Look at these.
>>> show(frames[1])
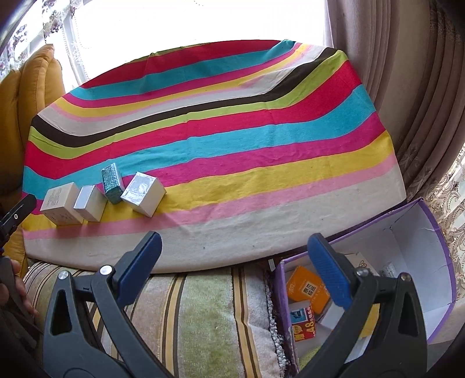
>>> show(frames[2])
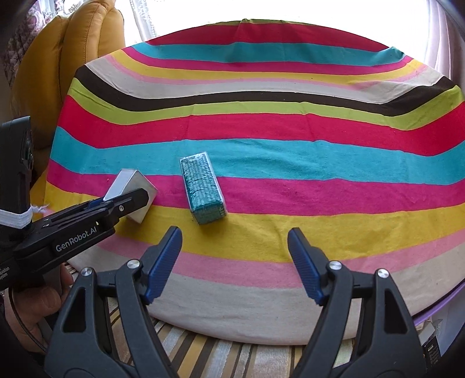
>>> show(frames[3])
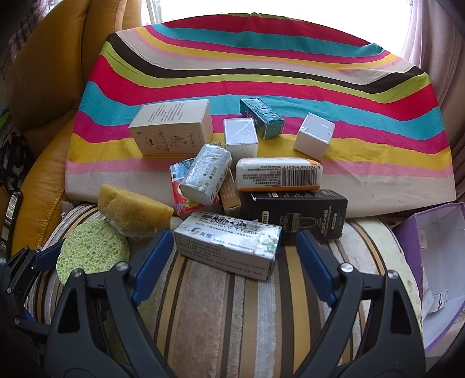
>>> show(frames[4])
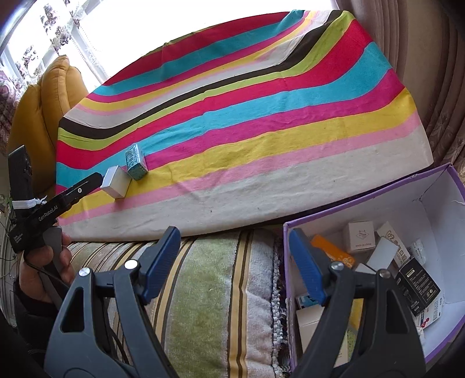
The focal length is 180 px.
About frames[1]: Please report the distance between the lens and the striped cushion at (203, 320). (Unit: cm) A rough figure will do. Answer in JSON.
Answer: {"answer_cm": 12}
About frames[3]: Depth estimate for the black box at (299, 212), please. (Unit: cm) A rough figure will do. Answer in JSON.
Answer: {"answer_cm": 13}
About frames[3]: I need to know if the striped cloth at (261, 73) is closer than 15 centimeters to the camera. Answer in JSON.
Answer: {"answer": false}
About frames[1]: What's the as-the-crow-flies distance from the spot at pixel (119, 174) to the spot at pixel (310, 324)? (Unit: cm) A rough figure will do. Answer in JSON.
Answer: {"answer_cm": 36}
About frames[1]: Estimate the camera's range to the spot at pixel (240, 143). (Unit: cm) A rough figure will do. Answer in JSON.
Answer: {"answer_cm": 30}
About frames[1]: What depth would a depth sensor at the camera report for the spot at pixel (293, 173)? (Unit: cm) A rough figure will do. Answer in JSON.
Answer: {"answer_cm": 25}
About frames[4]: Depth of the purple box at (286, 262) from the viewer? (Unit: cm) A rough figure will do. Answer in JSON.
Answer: {"answer_cm": 14}
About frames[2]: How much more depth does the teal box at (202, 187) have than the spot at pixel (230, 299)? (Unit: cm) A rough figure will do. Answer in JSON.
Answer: {"answer_cm": 3}
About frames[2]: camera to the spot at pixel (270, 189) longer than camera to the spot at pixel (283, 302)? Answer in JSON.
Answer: {"answer": true}
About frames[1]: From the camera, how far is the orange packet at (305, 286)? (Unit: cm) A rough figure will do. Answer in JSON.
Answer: {"answer_cm": 21}
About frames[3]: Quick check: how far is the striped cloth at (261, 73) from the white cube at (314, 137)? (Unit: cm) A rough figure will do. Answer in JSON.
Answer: {"answer_cm": 27}
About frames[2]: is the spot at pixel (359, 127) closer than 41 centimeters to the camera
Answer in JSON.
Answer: {"answer": true}
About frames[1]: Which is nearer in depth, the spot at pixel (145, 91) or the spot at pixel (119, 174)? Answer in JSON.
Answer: {"answer": "spot at pixel (119, 174)"}
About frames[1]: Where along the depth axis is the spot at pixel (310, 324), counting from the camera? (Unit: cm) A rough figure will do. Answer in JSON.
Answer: {"answer_cm": 16}
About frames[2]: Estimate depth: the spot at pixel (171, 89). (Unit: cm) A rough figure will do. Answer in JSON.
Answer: {"answer_cm": 36}
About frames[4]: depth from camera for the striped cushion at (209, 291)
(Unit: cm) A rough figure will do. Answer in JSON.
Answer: {"answer_cm": 13}
